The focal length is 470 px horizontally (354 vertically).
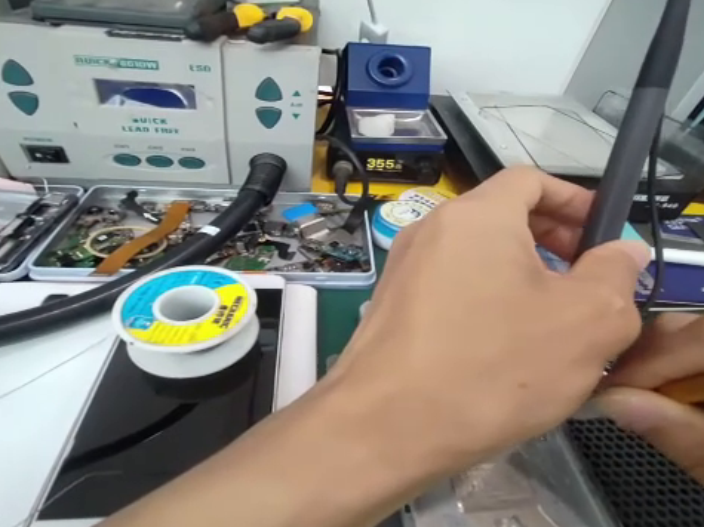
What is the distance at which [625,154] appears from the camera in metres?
0.159

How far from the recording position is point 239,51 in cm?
23.7

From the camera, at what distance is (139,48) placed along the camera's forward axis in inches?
9.13

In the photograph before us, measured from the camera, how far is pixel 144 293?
0.663 ft

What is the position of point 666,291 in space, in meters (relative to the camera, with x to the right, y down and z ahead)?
(0.193, 0.021, 0.292)

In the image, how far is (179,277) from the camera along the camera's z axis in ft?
0.697

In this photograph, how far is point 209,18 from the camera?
0.239 m

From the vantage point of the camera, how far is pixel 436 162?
14.14 inches

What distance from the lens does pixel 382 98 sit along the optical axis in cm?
36.2

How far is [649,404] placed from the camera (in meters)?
0.137

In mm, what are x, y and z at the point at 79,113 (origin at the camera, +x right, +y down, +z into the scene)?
(-154, -113, 258)
